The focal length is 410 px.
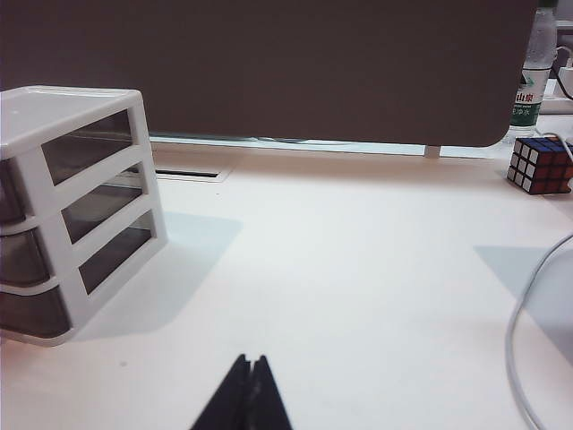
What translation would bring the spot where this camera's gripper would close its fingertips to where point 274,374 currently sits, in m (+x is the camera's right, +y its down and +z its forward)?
(-0.003, 0.078, 0.197)

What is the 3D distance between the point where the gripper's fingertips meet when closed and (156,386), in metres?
0.22

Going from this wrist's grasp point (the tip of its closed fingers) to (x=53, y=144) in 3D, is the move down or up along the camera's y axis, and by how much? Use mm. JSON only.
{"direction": "up", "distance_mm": 87}

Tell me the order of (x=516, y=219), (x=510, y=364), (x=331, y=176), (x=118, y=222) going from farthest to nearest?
1. (x=331, y=176)
2. (x=516, y=219)
3. (x=118, y=222)
4. (x=510, y=364)

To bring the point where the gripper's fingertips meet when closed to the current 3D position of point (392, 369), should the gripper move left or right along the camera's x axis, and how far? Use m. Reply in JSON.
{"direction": "right", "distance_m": 0.082}

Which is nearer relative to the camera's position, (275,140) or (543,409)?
(543,409)

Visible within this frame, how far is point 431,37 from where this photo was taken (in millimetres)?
564

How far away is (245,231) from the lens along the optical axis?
46.9 cm

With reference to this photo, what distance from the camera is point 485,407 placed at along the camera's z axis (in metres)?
0.27

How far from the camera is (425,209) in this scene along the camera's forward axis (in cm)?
51.8

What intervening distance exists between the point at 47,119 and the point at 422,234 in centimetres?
37.8

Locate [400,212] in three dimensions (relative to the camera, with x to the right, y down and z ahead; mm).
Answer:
(136, -1, 509)

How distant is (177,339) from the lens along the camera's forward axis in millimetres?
323

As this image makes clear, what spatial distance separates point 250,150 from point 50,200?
45.4 cm

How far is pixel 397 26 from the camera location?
564mm

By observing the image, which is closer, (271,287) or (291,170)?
(271,287)

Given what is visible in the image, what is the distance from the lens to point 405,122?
63.1cm

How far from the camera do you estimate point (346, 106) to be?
63.3cm

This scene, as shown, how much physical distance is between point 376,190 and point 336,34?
230 millimetres

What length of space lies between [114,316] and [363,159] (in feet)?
1.51

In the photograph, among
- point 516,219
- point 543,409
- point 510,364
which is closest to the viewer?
point 543,409

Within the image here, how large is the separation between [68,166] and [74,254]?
6.8 centimetres

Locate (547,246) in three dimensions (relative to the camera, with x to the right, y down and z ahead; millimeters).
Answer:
(275, 36, 440)

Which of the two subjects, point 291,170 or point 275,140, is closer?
point 291,170

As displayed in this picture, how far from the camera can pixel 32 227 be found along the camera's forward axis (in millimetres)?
275

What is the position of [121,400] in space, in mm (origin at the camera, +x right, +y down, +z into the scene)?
(-114, 125, 274)
